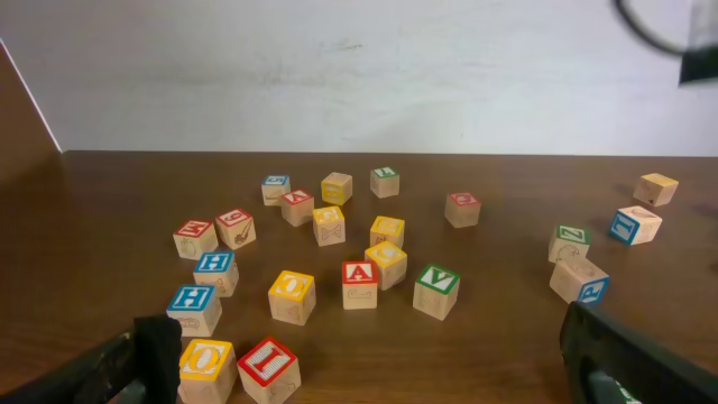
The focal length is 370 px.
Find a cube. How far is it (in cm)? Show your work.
Location: (438, 282)
Endpoints: (425, 312), (447, 269)
Size in the image = √((447 − 425)² + (312 − 269)²) = 48 px
Actual size ≈ 4.2 cm
Depth = focal length × actual size ÷ size in the image = 370 × 4.2 ÷ 48 = 32.4 cm
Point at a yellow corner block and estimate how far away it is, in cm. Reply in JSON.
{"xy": [205, 354], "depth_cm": 24.8}
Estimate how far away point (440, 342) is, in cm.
29.3
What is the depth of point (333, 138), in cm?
61.1
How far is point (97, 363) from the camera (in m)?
0.066
